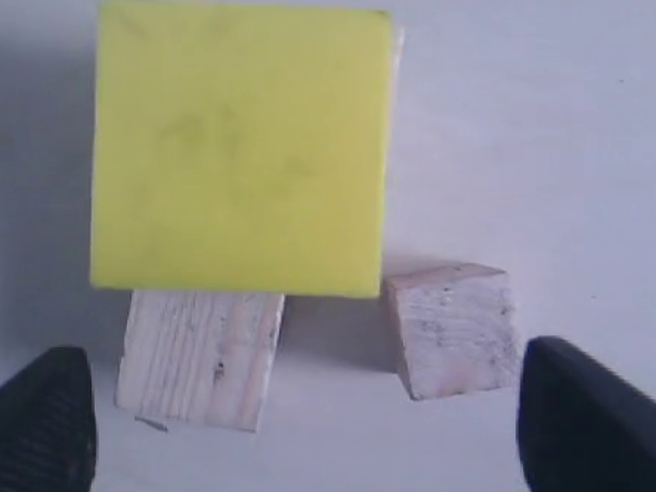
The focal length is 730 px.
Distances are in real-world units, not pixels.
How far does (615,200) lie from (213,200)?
196mm

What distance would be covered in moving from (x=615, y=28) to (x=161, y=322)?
0.670 ft

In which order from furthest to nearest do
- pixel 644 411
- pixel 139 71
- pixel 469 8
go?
pixel 469 8, pixel 139 71, pixel 644 411

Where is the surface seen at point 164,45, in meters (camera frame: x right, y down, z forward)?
(-0.033, -0.041, 0.145)

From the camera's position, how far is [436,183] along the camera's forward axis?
28.8 centimetres

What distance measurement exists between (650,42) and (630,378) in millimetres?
131

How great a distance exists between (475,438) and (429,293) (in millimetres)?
77

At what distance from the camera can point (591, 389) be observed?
4.04 inches

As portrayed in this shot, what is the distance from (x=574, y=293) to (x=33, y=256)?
21.3 cm

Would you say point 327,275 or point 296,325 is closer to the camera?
point 327,275

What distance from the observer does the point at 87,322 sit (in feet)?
0.951

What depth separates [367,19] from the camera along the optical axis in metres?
0.147

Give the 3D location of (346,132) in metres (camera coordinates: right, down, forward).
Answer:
(0.004, -0.023, 0.148)

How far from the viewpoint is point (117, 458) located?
29.4 centimetres

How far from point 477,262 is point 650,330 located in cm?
7.1

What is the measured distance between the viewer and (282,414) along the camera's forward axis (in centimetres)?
29.3

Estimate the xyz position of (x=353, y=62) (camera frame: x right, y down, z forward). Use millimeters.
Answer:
(5, -38, 147)

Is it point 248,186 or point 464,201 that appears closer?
point 248,186

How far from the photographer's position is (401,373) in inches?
10.95

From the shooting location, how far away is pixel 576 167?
0.288 m

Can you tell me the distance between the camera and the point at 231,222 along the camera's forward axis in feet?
0.485

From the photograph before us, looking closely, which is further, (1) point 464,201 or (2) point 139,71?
(1) point 464,201

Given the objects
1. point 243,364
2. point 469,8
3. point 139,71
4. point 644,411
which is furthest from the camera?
point 469,8
